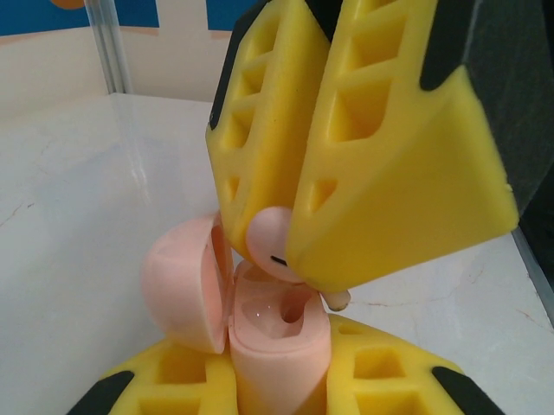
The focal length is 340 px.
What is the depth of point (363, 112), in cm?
6.0
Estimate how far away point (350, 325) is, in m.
0.08
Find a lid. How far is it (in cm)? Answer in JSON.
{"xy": [187, 274], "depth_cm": 6.4}
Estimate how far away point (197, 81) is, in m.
0.73
